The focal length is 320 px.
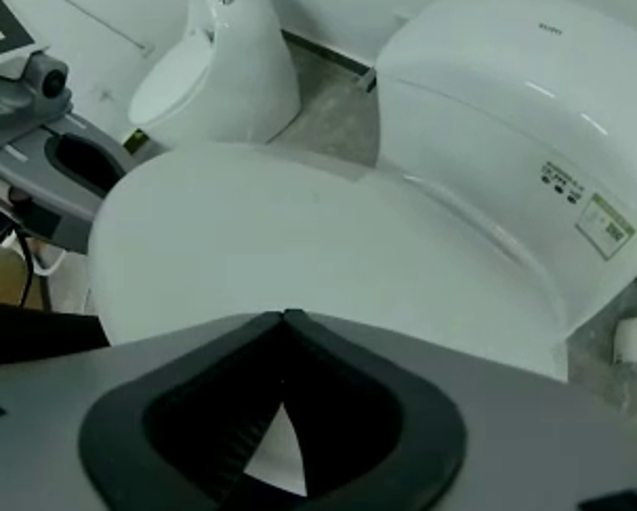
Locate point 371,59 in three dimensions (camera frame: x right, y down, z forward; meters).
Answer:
(0.193, -0.643, 0.929)

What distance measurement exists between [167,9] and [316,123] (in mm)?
1010

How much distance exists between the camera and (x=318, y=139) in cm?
112.0

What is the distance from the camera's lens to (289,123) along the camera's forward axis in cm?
118.2

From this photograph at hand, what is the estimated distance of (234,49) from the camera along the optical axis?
0.771m

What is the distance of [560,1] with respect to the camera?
0.218 metres

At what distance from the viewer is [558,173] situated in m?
0.260

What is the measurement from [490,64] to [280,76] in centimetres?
89.7

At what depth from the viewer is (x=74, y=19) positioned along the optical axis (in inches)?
36.58

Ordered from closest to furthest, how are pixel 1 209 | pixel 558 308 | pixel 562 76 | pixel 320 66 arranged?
pixel 1 209 < pixel 562 76 < pixel 558 308 < pixel 320 66

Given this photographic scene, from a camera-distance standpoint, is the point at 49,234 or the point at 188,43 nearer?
the point at 49,234

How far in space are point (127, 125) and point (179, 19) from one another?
2.187 ft

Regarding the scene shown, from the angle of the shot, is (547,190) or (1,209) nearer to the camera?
(1,209)

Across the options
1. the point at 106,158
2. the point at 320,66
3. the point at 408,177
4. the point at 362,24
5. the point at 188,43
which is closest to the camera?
the point at 106,158

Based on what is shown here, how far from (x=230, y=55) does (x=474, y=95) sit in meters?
0.784

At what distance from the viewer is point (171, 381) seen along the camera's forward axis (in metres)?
0.072

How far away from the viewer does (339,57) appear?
108.9 cm

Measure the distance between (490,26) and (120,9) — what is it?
1624mm

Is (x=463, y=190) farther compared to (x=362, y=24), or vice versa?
(x=362, y=24)

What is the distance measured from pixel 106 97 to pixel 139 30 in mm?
407

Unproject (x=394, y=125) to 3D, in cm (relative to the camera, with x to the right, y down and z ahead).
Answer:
(11.0, -17.7, 41.7)

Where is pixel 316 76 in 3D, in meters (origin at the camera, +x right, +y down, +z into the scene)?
(0.003, -0.753, 1.209)

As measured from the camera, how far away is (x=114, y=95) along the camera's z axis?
1.321 metres
